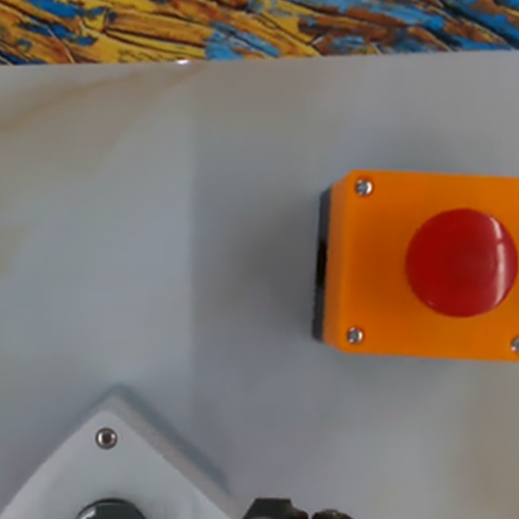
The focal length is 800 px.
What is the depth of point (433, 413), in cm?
38.1
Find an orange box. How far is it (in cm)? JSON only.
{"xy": [381, 316], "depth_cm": 31.3}
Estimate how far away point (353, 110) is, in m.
0.375
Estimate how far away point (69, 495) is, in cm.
30.3
